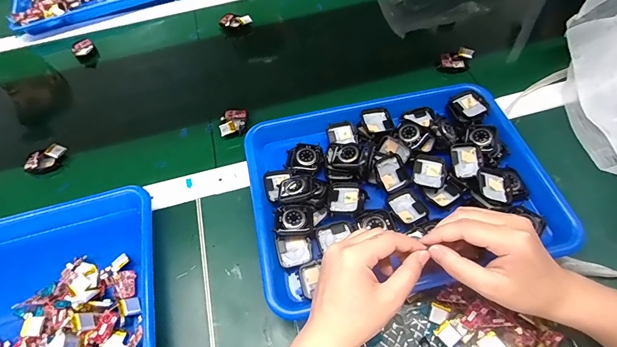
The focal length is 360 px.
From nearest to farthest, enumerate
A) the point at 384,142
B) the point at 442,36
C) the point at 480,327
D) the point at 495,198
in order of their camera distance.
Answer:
the point at 480,327 → the point at 495,198 → the point at 384,142 → the point at 442,36

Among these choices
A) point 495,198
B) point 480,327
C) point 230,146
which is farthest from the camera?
point 230,146

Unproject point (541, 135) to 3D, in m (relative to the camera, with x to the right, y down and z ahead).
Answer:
(0.306, -0.050, 0.468)

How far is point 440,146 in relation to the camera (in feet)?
1.421

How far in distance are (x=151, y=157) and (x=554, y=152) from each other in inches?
21.21

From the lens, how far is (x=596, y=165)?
0.438 metres

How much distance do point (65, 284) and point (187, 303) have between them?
136mm

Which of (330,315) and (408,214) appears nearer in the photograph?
(330,315)

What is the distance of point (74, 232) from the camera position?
44.5cm

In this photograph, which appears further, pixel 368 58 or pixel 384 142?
pixel 368 58

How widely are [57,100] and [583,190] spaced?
1351 millimetres

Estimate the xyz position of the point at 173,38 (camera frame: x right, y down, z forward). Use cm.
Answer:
(-24.9, -24.9, 65.5)

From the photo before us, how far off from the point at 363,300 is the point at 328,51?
1528 mm

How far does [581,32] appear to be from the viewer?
46.5cm

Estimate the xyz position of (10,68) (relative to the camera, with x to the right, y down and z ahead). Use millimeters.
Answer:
(-870, -308, 1042)

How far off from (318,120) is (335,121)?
2.2 cm

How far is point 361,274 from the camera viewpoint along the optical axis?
288 millimetres

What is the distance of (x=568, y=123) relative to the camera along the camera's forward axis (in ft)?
1.542

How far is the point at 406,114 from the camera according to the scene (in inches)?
19.16

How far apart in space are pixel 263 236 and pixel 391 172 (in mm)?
168

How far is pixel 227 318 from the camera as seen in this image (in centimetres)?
37.4

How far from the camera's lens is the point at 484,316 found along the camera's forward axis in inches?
13.24

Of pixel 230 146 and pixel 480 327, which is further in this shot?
pixel 230 146
